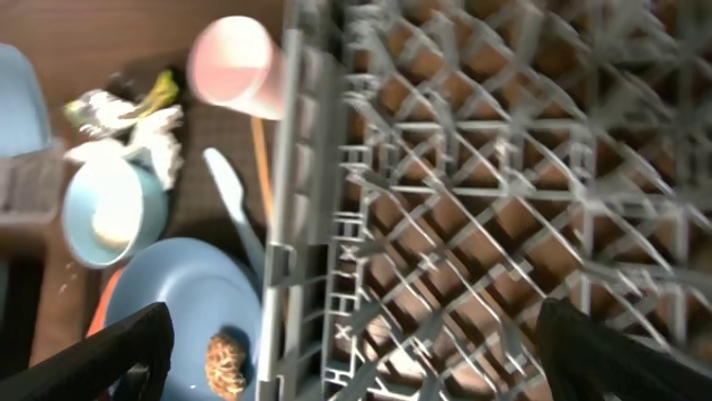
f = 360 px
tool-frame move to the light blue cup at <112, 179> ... Left by 28 centimetres; down by 8 centimetres; forward by 31 centimetres.
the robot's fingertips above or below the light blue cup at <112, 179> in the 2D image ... Below.
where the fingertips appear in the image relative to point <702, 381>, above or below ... Above.
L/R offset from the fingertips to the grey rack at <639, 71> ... Right by 21 centimetres.
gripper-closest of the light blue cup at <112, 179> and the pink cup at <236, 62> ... The pink cup.
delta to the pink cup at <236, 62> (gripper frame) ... Left by 11 centimetres; up by 5 centimetres; forward by 28 centimetres.
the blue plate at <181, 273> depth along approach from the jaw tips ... 24 centimetres.
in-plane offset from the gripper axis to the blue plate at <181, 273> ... Left by 18 centimetres; down by 16 centimetres.
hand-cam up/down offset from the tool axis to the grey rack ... Up by 5 centimetres.
